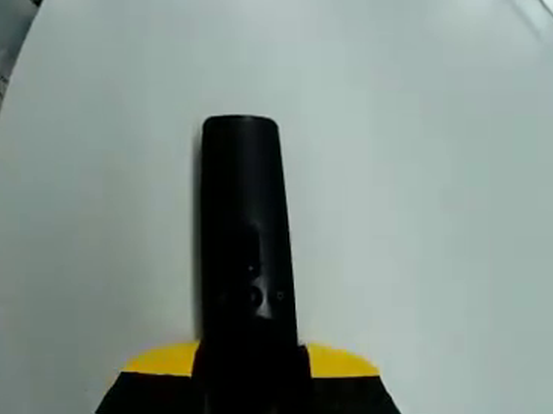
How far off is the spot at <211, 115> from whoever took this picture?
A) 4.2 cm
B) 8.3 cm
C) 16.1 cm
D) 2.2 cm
C
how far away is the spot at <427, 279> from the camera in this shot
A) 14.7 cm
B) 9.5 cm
A
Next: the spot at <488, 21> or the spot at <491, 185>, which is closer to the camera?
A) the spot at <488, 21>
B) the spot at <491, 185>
B
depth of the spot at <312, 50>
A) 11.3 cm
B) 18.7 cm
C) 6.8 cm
B
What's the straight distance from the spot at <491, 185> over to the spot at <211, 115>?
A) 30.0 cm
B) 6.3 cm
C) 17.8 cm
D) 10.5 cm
C
